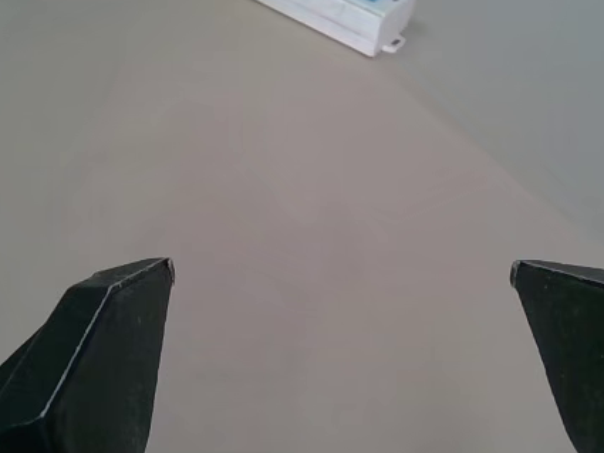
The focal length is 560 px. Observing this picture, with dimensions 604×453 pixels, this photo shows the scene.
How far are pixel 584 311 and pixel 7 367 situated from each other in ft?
0.25

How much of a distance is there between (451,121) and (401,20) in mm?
93

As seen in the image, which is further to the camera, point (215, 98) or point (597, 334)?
point (215, 98)

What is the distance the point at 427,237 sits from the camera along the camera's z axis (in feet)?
1.01

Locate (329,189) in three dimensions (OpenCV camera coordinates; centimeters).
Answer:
(1.5, -2.1, 31.9)

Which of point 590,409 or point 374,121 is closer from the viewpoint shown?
point 590,409

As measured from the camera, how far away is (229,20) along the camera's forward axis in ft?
1.33

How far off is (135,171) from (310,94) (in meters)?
0.13

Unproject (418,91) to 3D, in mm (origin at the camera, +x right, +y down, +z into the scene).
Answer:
(81, -95, 394)

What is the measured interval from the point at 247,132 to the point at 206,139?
2.6cm

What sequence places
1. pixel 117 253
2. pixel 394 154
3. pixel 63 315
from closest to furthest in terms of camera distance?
pixel 63 315
pixel 117 253
pixel 394 154

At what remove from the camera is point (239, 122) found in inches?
13.44

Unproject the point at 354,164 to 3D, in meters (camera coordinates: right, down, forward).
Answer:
(0.031, -0.038, 0.337)

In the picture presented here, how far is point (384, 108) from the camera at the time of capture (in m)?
0.38

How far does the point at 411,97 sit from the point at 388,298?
172mm

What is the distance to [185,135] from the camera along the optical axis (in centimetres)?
32.5

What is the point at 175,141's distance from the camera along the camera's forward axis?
1.053 feet

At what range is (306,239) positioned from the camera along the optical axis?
293 mm

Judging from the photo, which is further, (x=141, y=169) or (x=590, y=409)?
(x=141, y=169)

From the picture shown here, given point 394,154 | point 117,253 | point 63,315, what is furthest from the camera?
point 394,154

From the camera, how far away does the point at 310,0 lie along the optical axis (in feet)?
1.28

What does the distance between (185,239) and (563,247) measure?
0.21 metres

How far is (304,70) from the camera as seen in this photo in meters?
0.39
